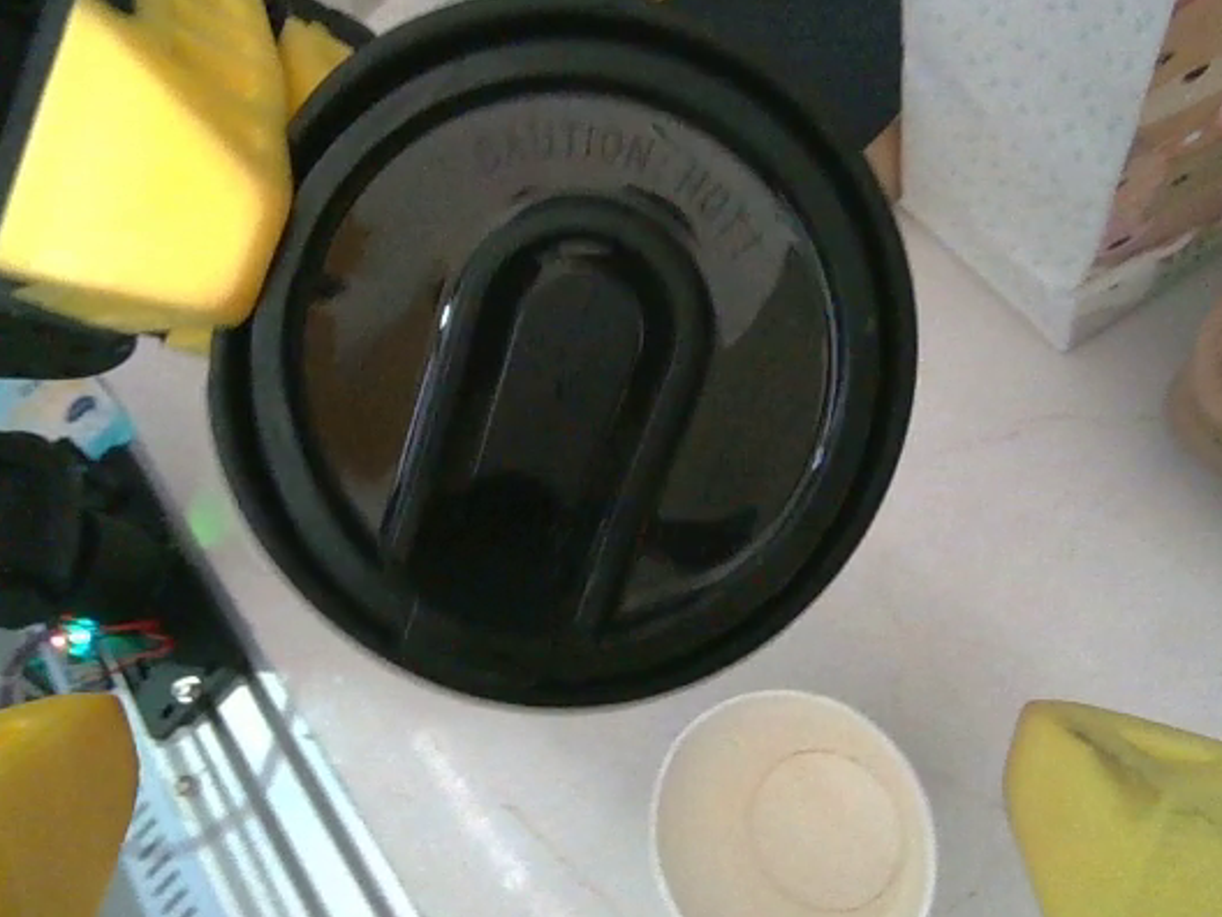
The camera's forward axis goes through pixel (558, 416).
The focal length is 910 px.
> Estimate the camera-relative 3D coordinates of the cup. Units: inches. Axes: x right, y down, z forward.
(3.8, 6.6, 14.9)
> Hey, could you tell me where the lid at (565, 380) sits relative to the gripper camera? Give me x, y, z in inches, with the axes defined as x right, y down, z forward.
(0.0, -0.1, 3.8)
